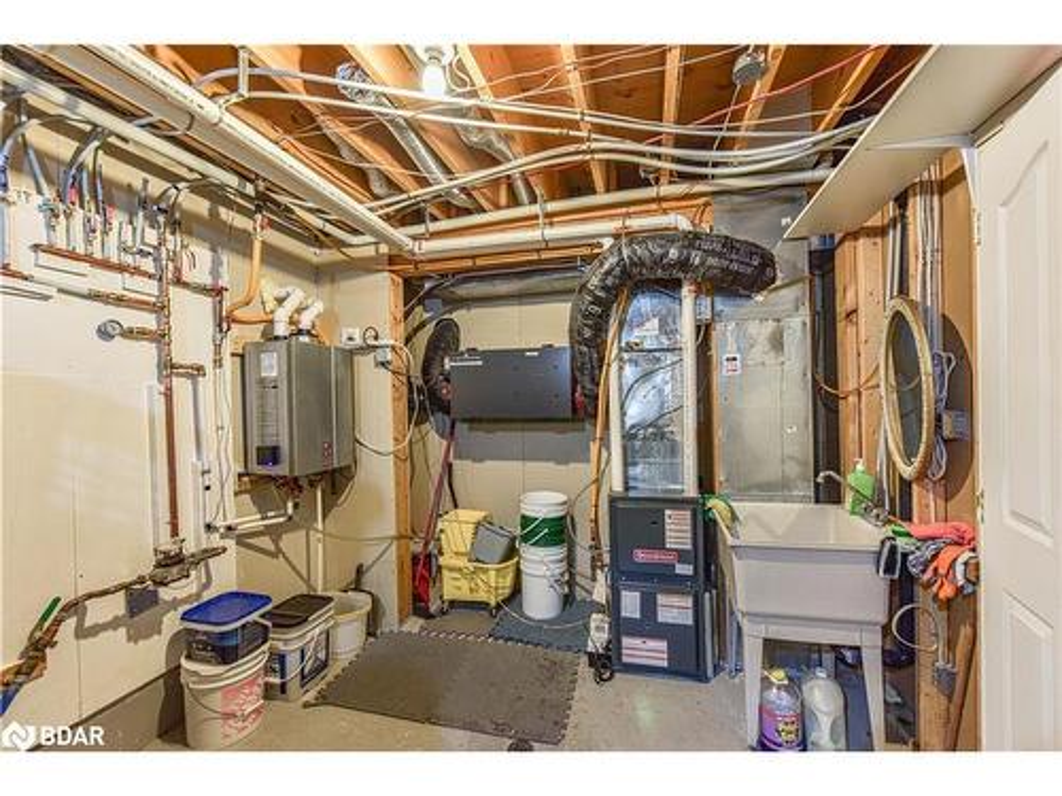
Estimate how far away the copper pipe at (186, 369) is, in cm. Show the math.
Endpoints: (170, 368), (206, 371)
Real size ≈ 17.4 cm
Size in the image = √((206 − 170)² + (371 − 368)²) = 36 px
Focal length ≈ 440 px
Depth = focal length × real size ÷ size in the image = 440 × 17.4 ÷ 36 = 212.7 cm
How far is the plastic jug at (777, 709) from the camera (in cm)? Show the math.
Endpoints: (779, 668), (779, 751)
Real size ≈ 33.3 cm
Size in the image = 751 − 668 = 83 px
Depth = focal length × real size ÷ size in the image = 440 × 33.3 ÷ 83 = 176.5 cm
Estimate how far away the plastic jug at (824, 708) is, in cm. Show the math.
Endpoints: (820, 666), (827, 751)
Real size ≈ 33.4 cm
Size in the image = √((827 − 820)² + (751 − 666)²) = 85 px
Depth = focal length × real size ÷ size in the image = 440 × 33.4 ÷ 85 = 172.9 cm
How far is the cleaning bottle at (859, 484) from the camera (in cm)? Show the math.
Endpoints: (860, 459), (862, 516)
Real size ≈ 25.6 cm
Size in the image = √((862 − 860)² + (516 − 459)²) = 57 px
Depth = focal length × real size ÷ size in the image = 440 × 25.6 ÷ 57 = 197.6 cm
